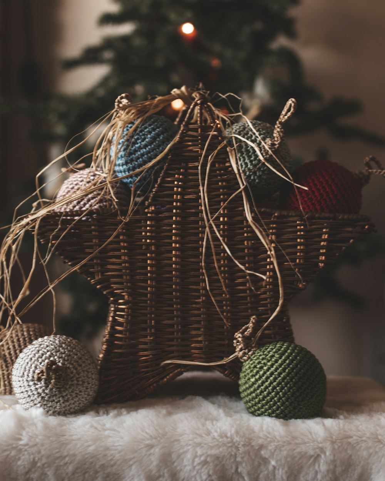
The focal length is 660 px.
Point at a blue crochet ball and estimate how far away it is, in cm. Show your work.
Position in the image: (143, 147)
Endpoints: (122, 181), (164, 117)
Apparent size = √((164 − 122)² + (181 − 117)²) = 77 px
True size ≈ 7.6 cm
Distance from the camera = focal length × true size / apparent size = 660 × 7.6 / 77 = 65.1 cm
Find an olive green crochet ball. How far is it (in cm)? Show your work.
Position in the image: (283, 382)
Endpoints: (240, 374), (325, 390)
Apparent size = √((325 − 240)² + (390 − 374)²) = 86 px
True size ≈ 7.9 cm
Distance from the camera = focal length × true size / apparent size = 660 × 7.9 / 86 = 60.6 cm
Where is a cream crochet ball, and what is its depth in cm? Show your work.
Position in the image: (55, 375)
Endpoints: (12, 373), (97, 378)
Apparent size = √((97 − 12)² + (378 − 373)²) = 85 px
True size ≈ 7.9 cm
Distance from the camera = focal length × true size / apparent size = 660 × 7.9 / 85 = 61.3 cm
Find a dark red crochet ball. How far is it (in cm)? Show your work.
Position in the image: (323, 189)
Endpoints: (286, 188), (360, 190)
Apparent size = √((360 − 286)² + (190 − 188)²) = 74 px
True size ≈ 7.4 cm
Distance from the camera = focal length × true size / apparent size = 660 × 7.4 / 74 = 66.0 cm
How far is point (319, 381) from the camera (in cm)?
60.9
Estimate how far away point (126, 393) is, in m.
0.654
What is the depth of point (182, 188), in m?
0.651
